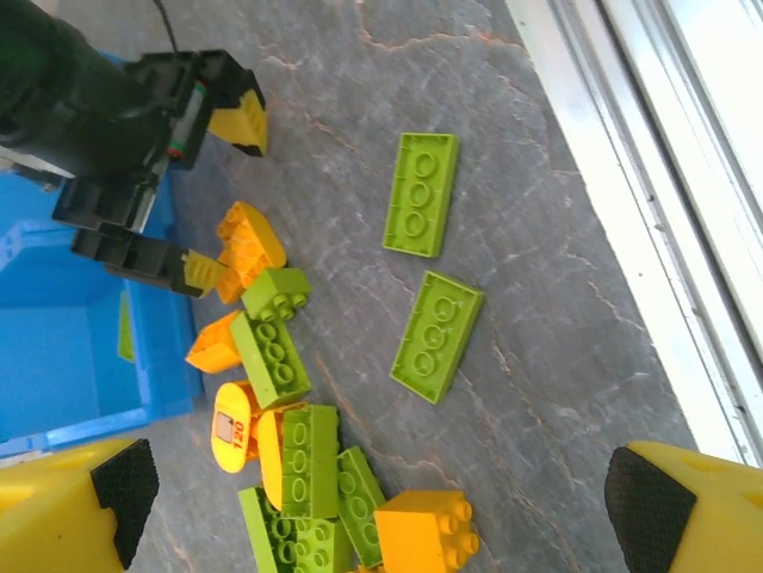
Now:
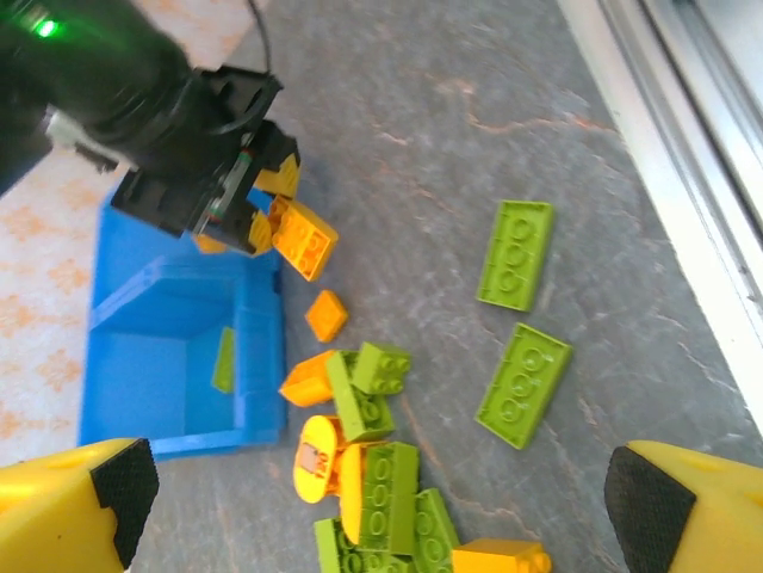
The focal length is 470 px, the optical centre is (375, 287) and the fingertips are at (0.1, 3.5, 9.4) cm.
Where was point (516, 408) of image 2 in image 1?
[430, 361]
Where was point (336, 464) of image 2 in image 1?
[253, 432]
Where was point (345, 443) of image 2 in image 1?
[259, 410]
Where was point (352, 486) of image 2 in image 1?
[271, 454]
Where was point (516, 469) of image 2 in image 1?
[435, 421]
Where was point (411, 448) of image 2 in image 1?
[329, 408]
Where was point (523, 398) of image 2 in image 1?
[436, 350]
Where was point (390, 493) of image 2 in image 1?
[309, 459]
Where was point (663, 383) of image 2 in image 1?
[574, 325]
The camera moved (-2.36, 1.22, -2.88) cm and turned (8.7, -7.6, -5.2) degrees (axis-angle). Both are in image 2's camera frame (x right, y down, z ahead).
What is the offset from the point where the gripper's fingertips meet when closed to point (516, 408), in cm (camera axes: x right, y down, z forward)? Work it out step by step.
In image 1: (430, 361)
Lens distortion: small
Corrected for the turn = (430, 361) rotated by (-8.7, 7.6, 5.2) degrees = (487, 447)
Disparity in y = 447 - 408 = 39 px
Pixels from centre = 447 - 287 = 160 px
Depth = (focal length * move down - pixels from centre * move ahead) / disparity = (470 * 1.22 - 160 * (-2.88)) / 39 = (573.4 - (-460.8)) / 39 = 1034.2 / 39 = 26.5 cm
Right of the camera = (x - centre x) * depth / focal length = (516 - 375) * 26.5 / 470 = 8.0 cm
Down from the camera = (y - centre y) * depth / focal length = (408 - 287) * 26.5 / 470 = 6.8 cm
Offset = (right, down, depth) - fingertips = (8.0, 6.8, 26.5) - (0.1, 3.5, 9.4) = (7.9, 3.3, 17.1) cm
Would the fingertips close on that exact spot? no
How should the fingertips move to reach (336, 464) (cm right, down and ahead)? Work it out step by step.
In image 1: (253, 432)
Lens distortion: small
Corrected for the turn = (253, 432) rotated by (-8.7, 7.6, 5.2) degrees = (296, 500)
Disparity in x = 296 - 336 = -40 px
Pixels from centre = 296 - 375 = -79 px
Depth = (focal length * move right - pixels from centre * move ahead) / disparity = (470 * (-2.36) - (-79) * (-2.88)) / (-40) = (-1109.2 - 227.52) / (-40) = -1336.72 / (-40) = 33.4 cm
Right of the camera = (x - centre x) * depth / focal length = (336 - 375) * 33.4 / 470 = -2.8 cm
Down from the camera = (y - centre y) * depth / focal length = (464 - 287) * 33.4 / 470 = 12.6 cm
Offset = (right, down, depth) - fingertips = (-2.8, 12.6, 33.4) - (0.1, 3.5, 9.4) = (-2.9, 9.1, 24.0) cm
Would the fingertips close on that exact spot? no
